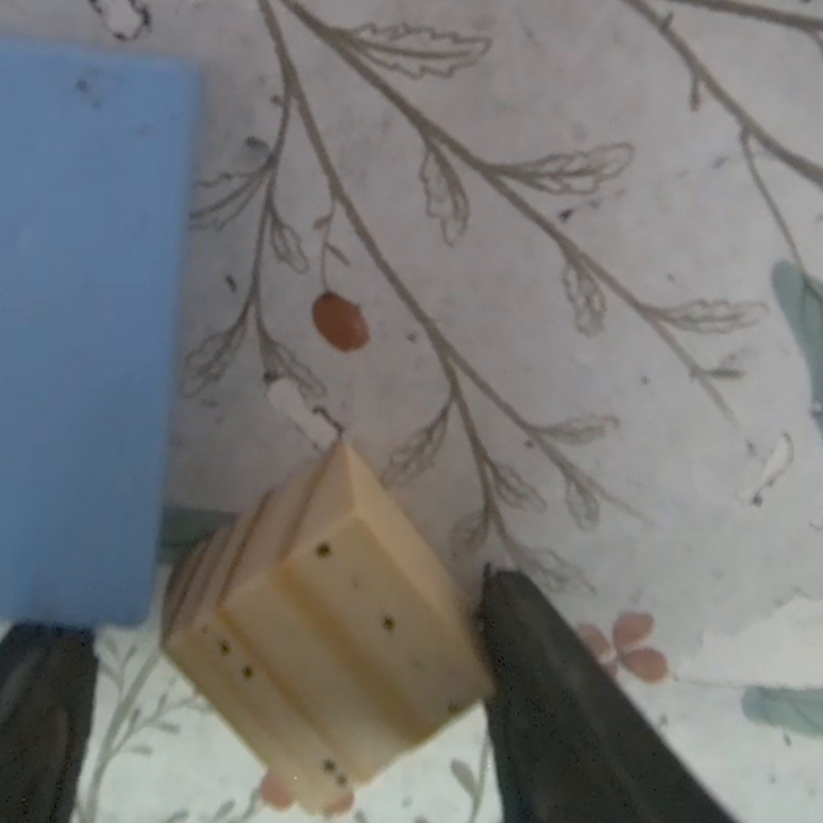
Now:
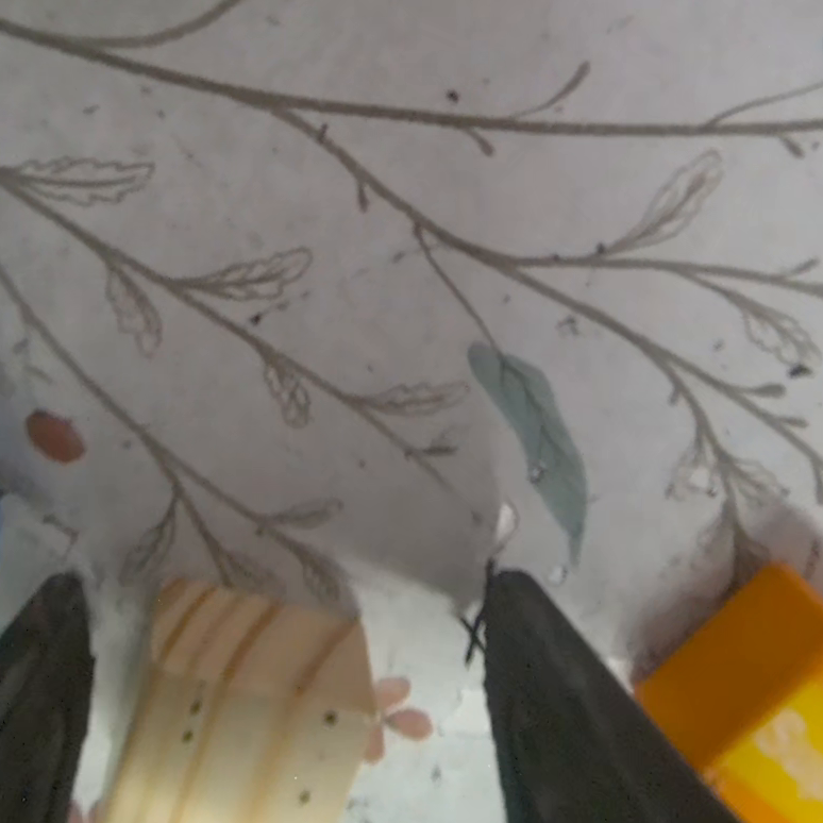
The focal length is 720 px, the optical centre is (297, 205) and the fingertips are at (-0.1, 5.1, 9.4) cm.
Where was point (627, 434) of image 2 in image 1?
out of view
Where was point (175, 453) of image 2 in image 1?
[459, 351]
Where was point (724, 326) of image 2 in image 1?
out of view
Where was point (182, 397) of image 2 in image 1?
[477, 291]
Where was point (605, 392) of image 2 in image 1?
out of view
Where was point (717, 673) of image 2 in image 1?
out of view
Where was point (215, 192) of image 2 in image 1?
[548, 75]
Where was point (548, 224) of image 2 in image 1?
out of view
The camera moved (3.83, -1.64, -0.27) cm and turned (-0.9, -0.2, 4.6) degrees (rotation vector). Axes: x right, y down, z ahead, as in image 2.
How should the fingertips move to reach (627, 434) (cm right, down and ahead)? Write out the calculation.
In image 1: out of view, so can't triangulate
Depth by eye ~ 9.7 cm
Right of the camera ~ 4.5 cm
Down from the camera ~ 2.9 cm
From the fingertips = (right, down, depth) - fingertips = (4.5, 2.9, 9.7) - (-0.1, 5.1, 9.4) = (4.6, -2.2, 0.3) cm
Between the fingers? no
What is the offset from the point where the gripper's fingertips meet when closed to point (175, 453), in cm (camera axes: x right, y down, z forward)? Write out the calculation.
In image 1: (459, 351)
Lens distortion: small
With the camera's turn undone = (459, 351) rotated by (0.9, 0.2, -4.6) degrees = (472, 326)
Disparity in x = 472 - 175 = 297 px
Pixels from centre = 472 - 297 = 175 px
Depth = (focal length * move right - pixels from centre * move ahead) / disparity = (720 * 3.83 - 175 * (-0.27)) / 297 = (2757.6 - (-47.25)) / 297 = 2804.85 / 297 = 9.4 cm
Right of the camera ~ -1.6 cm
Down from the camera ~ 3.1 cm
From the fingertips = (right, down, depth) - fingertips = (-1.6, 3.1, 9.4) - (-0.1, 5.1, 9.4) = (-1.5, -2.0, 0.0) cm
Between the fingers? maybe
